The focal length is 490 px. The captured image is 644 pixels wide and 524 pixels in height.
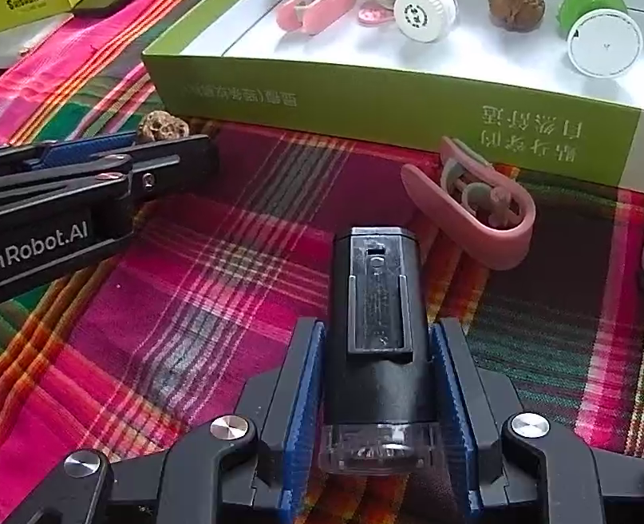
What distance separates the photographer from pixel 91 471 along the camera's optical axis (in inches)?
2.78

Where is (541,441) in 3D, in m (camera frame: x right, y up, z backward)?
(0.036, -0.031, -0.074)

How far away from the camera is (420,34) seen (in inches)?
8.41

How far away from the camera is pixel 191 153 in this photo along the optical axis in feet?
0.544

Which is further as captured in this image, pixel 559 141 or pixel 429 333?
pixel 559 141

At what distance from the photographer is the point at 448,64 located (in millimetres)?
204

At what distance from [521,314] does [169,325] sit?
112mm

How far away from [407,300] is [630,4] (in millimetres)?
225

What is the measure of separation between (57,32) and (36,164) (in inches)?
12.28

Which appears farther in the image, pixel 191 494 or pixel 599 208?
pixel 599 208

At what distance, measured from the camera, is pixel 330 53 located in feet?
0.750

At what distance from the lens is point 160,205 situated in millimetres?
195

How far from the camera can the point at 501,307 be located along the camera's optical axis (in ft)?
0.446

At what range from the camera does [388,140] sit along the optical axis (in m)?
0.178

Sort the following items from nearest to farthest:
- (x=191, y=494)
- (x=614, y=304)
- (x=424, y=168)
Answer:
(x=191, y=494) → (x=614, y=304) → (x=424, y=168)

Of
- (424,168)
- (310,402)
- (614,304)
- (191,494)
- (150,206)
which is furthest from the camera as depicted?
(150,206)

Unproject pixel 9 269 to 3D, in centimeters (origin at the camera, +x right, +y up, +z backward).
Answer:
(-6.6, -0.3, -8.9)

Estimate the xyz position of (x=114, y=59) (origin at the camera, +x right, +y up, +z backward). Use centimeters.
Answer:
(-14.5, 13.3, -29.3)

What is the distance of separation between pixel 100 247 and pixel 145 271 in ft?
0.225

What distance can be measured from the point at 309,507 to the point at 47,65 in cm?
36.9

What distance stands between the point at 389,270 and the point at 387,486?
0.055m

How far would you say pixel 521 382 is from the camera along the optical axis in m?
0.122

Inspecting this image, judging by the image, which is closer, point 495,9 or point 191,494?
point 191,494
